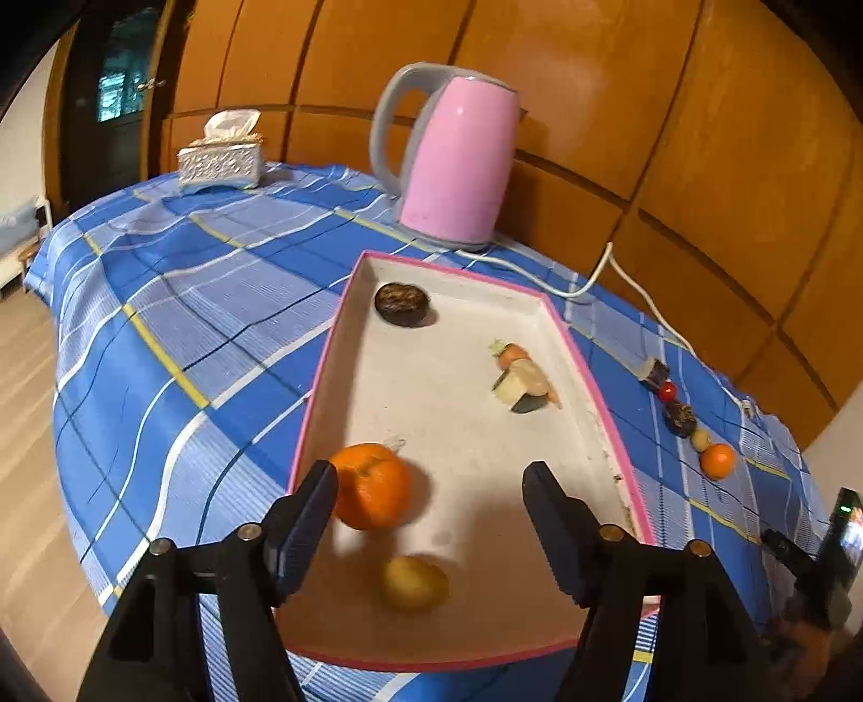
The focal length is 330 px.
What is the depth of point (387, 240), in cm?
37.6
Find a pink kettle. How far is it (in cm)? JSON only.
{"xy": [453, 161], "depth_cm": 32.5}
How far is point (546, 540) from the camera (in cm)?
7.9
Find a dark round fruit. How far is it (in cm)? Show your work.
Position in the image: (402, 304)
Endpoints: (373, 301), (430, 309)
Apparent span = √((430 - 373)² + (309 - 301)²) = 58 px
Real span ≈ 4.4 cm
Distance = focal length · real span / apparent span = 330 · 4.4 / 58 = 25.0 cm
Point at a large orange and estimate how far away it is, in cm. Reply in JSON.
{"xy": [371, 484], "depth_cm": 12.2}
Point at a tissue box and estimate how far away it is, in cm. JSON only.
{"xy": [221, 157], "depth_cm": 39.5}
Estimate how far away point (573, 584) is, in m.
0.06
